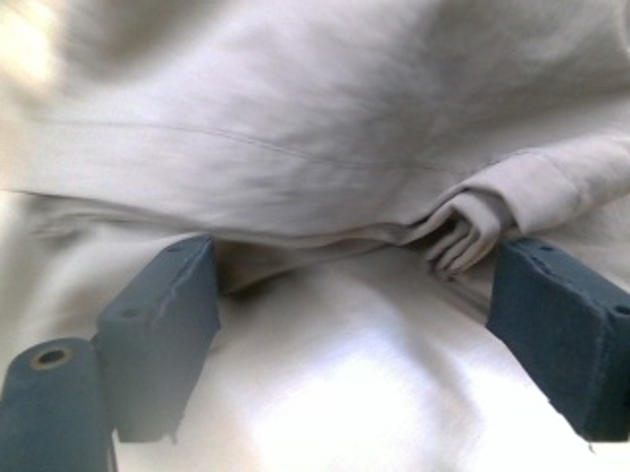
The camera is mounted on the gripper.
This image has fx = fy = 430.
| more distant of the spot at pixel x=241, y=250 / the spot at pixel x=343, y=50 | the spot at pixel x=241, y=250 |
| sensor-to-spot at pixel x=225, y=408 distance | 117 mm |
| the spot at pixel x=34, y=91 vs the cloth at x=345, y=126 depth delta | 130 mm |
